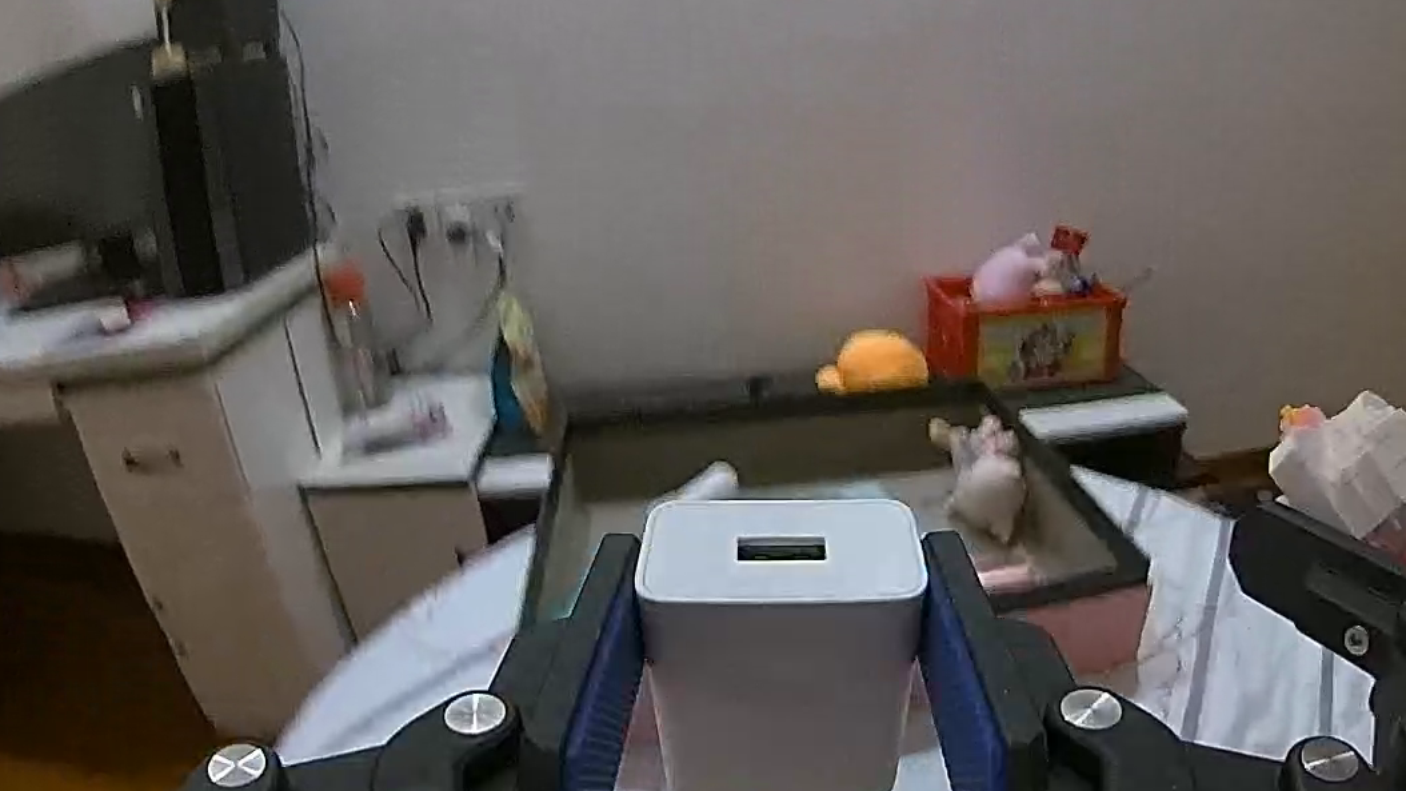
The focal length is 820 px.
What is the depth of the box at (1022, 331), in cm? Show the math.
True size: about 15.0 cm
Edges: (1018, 386), (1025, 300)
Size in the image = sqrt((1025 - 1018)^2 + (386 - 300)^2) = 86 px
Distance = focal length * true size / size in the image = 820 * 15.0 / 86 = 143.0 cm
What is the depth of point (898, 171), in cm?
145.5
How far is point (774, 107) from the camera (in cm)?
139.5
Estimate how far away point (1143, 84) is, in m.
1.457
